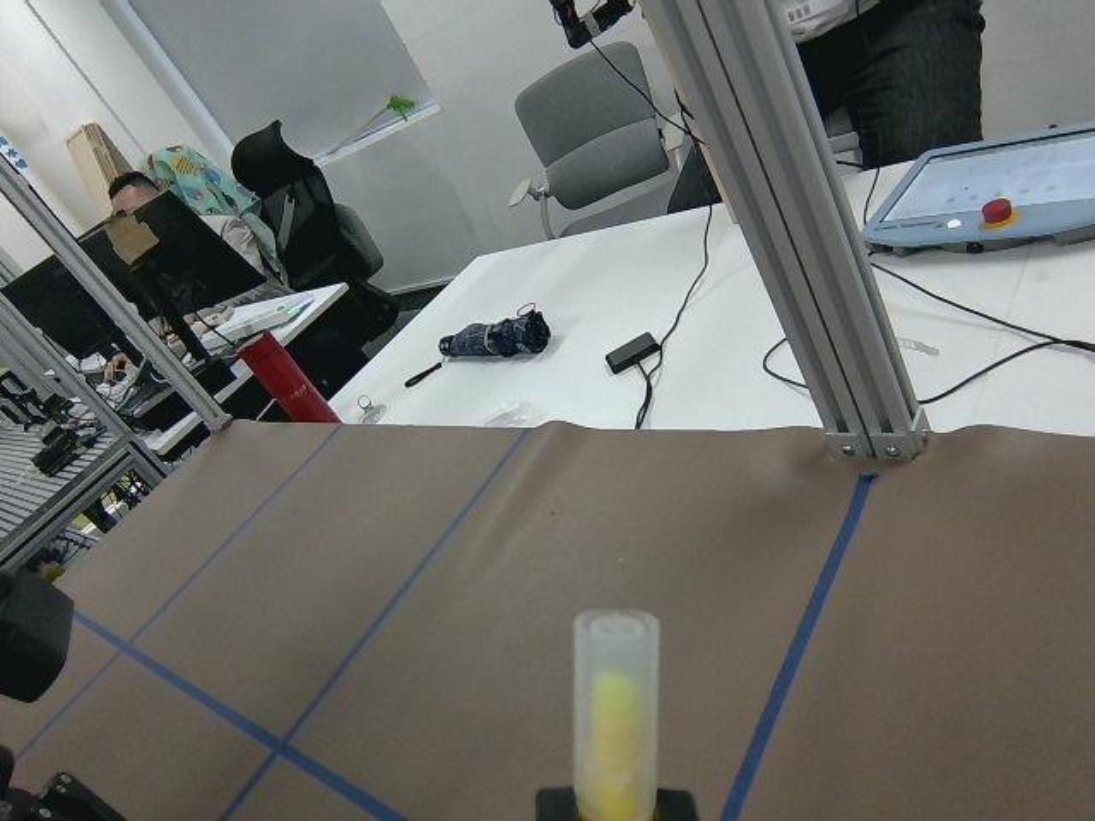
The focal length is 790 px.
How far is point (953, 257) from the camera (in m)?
0.923
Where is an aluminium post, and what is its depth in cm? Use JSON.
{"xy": [804, 257], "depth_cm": 50.4}
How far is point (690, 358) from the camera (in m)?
1.045
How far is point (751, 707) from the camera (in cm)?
48.4
